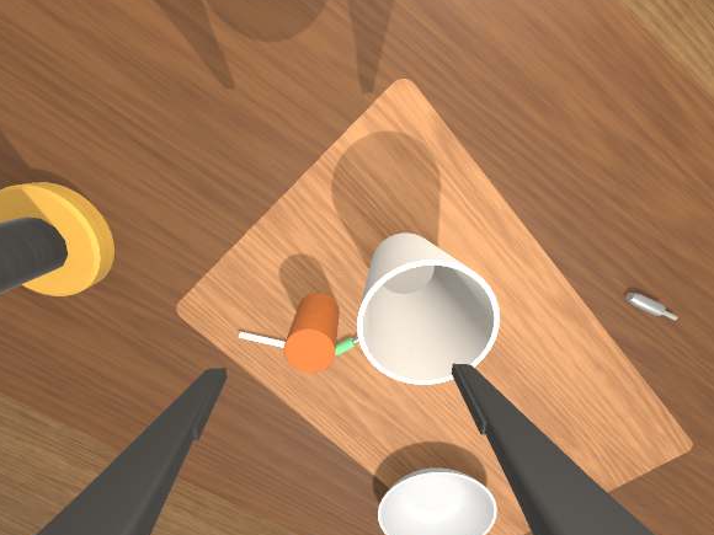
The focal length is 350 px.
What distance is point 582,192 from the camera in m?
0.271

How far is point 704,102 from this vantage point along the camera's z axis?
0.251 meters

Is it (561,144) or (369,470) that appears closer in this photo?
(561,144)

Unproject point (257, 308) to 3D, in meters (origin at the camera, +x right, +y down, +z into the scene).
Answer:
(-0.088, 0.036, 0.303)

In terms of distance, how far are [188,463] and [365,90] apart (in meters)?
0.401

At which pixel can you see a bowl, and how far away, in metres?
[437, 511], 0.381 metres

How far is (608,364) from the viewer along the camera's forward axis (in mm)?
322

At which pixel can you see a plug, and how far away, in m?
(346, 346), 0.306 m

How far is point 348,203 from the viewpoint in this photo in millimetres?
273

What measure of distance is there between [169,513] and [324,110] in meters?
2.033

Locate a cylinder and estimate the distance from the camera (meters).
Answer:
(313, 333), 0.239 meters

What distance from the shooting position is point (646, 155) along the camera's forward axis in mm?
262

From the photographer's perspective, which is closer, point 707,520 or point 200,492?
point 707,520

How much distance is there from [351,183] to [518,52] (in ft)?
0.460

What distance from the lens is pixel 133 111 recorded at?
0.250 meters

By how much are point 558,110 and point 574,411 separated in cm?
27.3

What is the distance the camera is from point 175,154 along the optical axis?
26.0cm

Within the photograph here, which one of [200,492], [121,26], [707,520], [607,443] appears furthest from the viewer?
[200,492]

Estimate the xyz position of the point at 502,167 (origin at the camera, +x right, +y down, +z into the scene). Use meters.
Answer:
(0.107, -0.074, 0.265)

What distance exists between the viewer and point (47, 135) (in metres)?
0.256

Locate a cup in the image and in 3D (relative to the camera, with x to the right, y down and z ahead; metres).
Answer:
[424,313], at (0.050, 0.034, 0.263)
